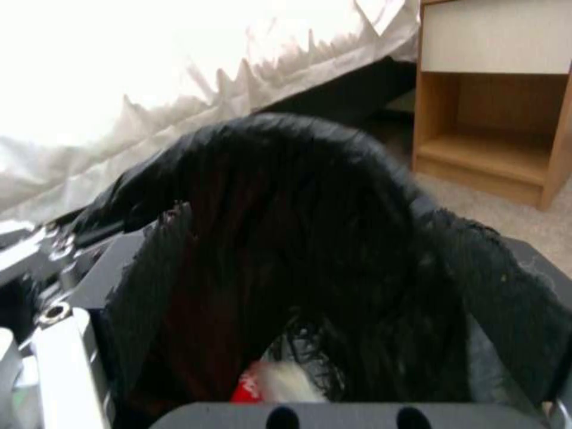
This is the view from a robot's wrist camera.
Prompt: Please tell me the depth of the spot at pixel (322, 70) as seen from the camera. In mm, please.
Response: It's 762 millimetres away.

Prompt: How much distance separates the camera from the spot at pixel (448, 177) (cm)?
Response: The depth is 100.0 centimetres.

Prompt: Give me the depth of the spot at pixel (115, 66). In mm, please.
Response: 459 millimetres or so.

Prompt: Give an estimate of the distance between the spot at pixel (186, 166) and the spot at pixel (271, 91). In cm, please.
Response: The distance is about 50.9 centimetres.

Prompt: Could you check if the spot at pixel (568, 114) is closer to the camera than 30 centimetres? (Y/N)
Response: N

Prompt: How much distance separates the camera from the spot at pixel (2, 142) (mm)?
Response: Close to 394 millimetres.

